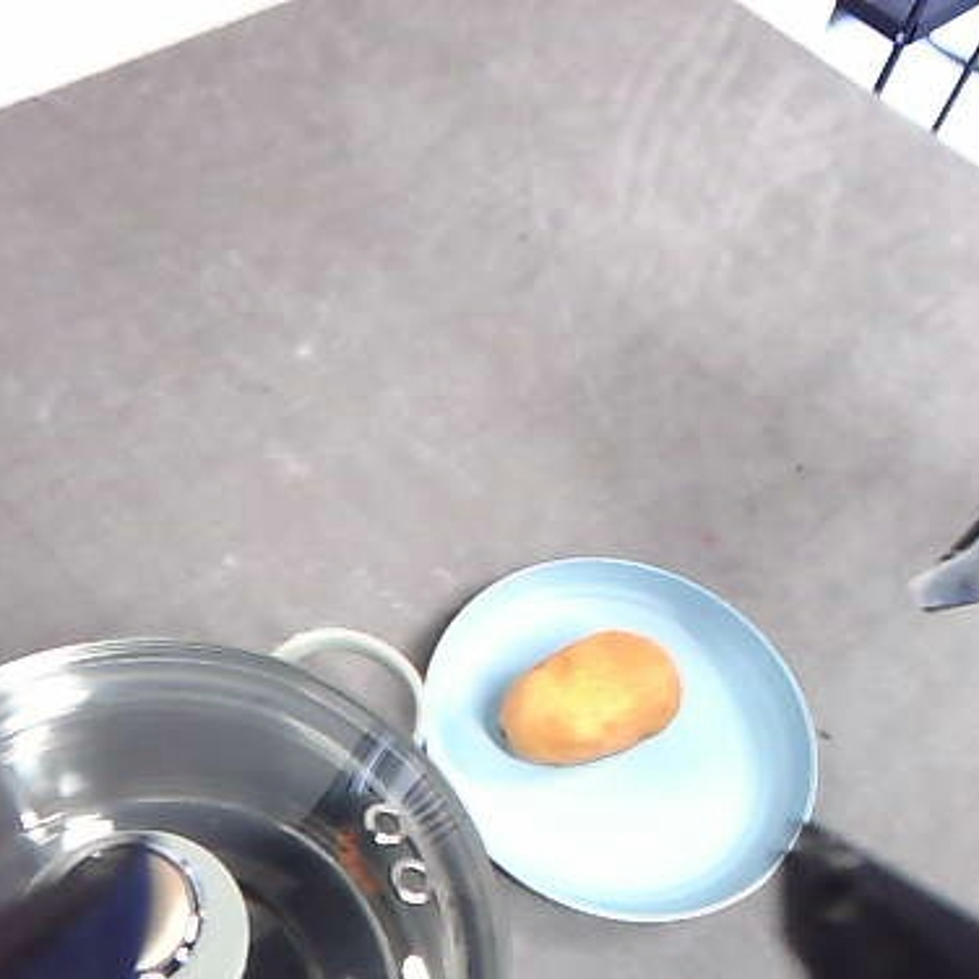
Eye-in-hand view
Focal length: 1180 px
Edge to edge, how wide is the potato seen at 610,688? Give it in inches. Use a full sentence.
The real-world width of the potato seen at 610,688 is close to 2.2 in.

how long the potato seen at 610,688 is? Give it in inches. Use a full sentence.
Measured along its longest side, the potato seen at 610,688 is about 3.5 in.

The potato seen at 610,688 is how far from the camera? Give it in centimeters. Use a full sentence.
The range from the camera to the potato seen at 610,688 is 56.6 cm.

